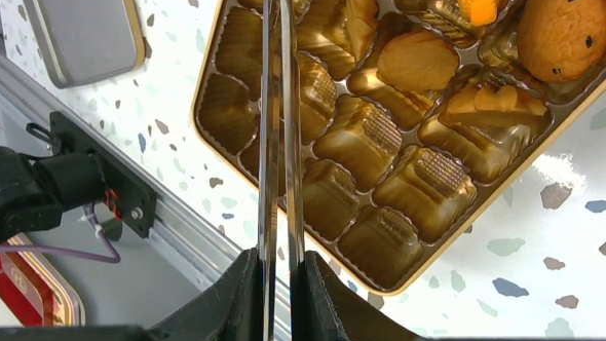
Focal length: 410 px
Prompt: In 3D, how far are the fingertips from the gold tin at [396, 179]?
Response: Approx. 4.5 inches

Prompt: How far apart sideways are the gripper tips and the round chip cookie, and in what direction?
Response: Right: 4.5 inches

Prompt: How far ahead along the tool axis is the round chip cookie from the TCP?
Response: Approx. 3.1 inches

